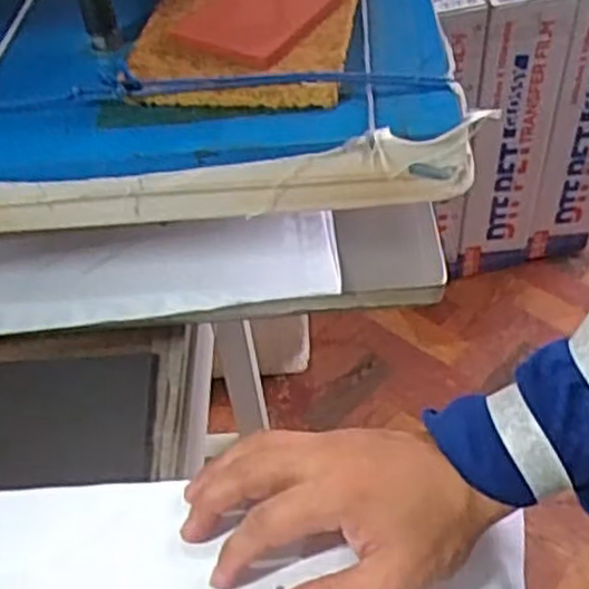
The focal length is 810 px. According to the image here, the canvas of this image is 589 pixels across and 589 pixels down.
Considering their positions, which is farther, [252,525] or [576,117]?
[576,117]

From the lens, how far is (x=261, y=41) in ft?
1.72

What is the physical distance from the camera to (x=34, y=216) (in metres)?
0.51

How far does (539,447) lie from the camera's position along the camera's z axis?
15.64 inches

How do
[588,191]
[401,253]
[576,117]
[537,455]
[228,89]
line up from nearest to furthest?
[537,455] < [228,89] < [401,253] < [576,117] < [588,191]

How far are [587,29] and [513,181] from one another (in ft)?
1.12

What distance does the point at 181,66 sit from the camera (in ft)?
1.69

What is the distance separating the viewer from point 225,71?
20.15 inches

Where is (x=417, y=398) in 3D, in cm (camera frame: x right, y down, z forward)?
(24.6, 20.7, 162.3)

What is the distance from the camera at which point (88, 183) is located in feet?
1.59

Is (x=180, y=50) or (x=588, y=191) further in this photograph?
(x=588, y=191)

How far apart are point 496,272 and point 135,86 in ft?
4.84

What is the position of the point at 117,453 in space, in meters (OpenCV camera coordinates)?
(-0.130, 0.117, 0.600)

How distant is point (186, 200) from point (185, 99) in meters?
0.06

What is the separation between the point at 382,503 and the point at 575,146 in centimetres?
140.2

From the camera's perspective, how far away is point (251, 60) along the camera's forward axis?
50.7 cm

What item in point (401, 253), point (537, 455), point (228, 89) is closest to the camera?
point (537, 455)

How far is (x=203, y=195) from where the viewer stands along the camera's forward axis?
49.8cm

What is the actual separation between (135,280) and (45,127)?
136mm

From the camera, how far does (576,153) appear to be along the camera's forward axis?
1649mm

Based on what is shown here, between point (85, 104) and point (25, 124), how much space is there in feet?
0.14

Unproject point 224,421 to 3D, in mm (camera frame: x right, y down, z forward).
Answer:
(-134, 242, 1564)

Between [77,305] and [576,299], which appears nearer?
[77,305]
